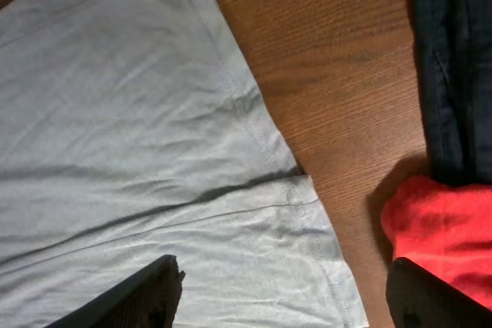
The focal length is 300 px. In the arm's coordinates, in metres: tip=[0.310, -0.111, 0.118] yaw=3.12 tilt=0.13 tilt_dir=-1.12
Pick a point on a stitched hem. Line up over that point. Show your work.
Stitched hem: pixel (309, 186)
Where the gripper would land: (295, 158)
Gap right in the picture ≈ 0.010 m
Gap up in the picture ≈ -0.022 m
Picture right, in the arm's axes = (cos(yaw), sin(yaw)) = (cos(3.12), sin(3.12)) = (-1.000, 0.022)
Picture up, in the arm's axes = (-sin(yaw), cos(yaw)) = (-0.022, -1.000)
Move = gap right × picture right + gap up × picture up = 0.010 × (-1.000, 0.022) + (-0.022) × (-0.022, -1.000) = (-0.010, 0.022) m
Target = tip + move = (0.310, -0.111) + (-0.010, 0.022) = (0.300, -0.089) m
Length of the move = √((-0.010)² + 0.022²) = 0.024 m
Lined up before the move (within 0.02 m)? 0.024 ≥ 0.02, so no
